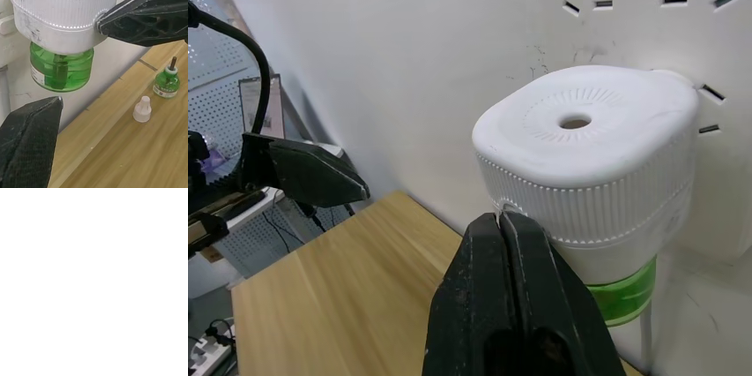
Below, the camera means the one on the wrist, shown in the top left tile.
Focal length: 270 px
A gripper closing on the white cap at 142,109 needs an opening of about 2.6 centimetres.
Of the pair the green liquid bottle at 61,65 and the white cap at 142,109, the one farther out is the white cap.
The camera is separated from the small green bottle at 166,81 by 44.8 centimetres.
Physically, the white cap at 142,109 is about 4.2 centimetres in length.
